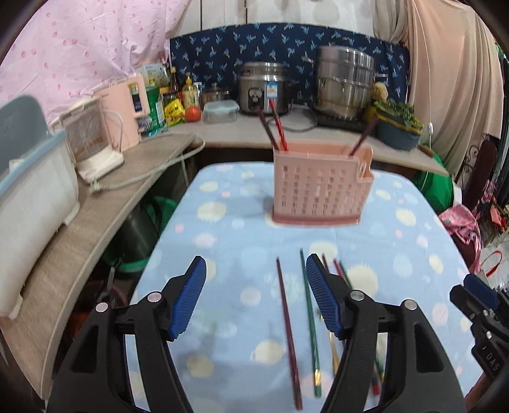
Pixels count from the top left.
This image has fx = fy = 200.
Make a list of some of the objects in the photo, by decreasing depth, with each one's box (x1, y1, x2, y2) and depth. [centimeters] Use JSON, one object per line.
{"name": "dish soap bottle", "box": [182, 72, 199, 110], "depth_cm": 86.0}
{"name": "yellow snack packet", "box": [164, 98, 185, 127], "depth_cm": 82.0}
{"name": "white plastic container", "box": [135, 63, 168, 88], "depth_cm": 81.5}
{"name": "red tomato", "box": [185, 106, 201, 122], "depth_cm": 78.9}
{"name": "clear plastic food container", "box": [203, 100, 239, 123], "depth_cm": 73.8}
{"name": "silver steamer pot", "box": [239, 62, 290, 115], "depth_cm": 72.3}
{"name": "blue vegetable basin", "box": [376, 112, 421, 151], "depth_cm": 59.7}
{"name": "silver steamer pot", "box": [303, 46, 375, 120], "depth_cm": 59.0}
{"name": "pink plastic basket", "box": [273, 139, 374, 225], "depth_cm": 30.9}
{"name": "chopstick", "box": [317, 309, 345, 376], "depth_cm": 17.9}

